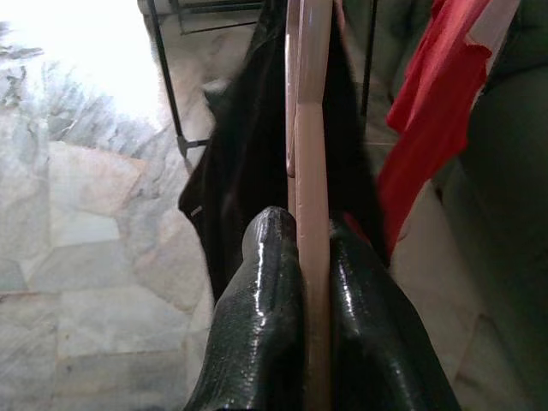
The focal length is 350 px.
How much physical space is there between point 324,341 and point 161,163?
102.2 centimetres

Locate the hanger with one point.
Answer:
(309, 129)

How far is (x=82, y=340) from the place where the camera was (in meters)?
0.740

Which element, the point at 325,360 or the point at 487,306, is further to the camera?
the point at 487,306

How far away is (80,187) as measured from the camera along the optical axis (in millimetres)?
968

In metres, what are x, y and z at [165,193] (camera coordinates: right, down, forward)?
(-0.296, -0.020, 0.958)

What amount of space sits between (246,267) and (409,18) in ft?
3.334

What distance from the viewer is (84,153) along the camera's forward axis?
1039 mm

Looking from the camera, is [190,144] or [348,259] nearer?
[348,259]

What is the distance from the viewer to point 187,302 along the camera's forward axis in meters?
0.786

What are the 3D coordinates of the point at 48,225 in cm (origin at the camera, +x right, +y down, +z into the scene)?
(-58.3, 6.4, 89.8)

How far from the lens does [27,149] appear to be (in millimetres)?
1044

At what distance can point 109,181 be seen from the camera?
38.62 inches

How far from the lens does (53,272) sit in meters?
0.827

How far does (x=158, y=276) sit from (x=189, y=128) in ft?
1.627

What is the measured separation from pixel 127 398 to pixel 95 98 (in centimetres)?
94.8

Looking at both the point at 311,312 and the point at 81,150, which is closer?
the point at 311,312

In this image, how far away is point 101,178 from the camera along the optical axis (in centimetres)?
98.7
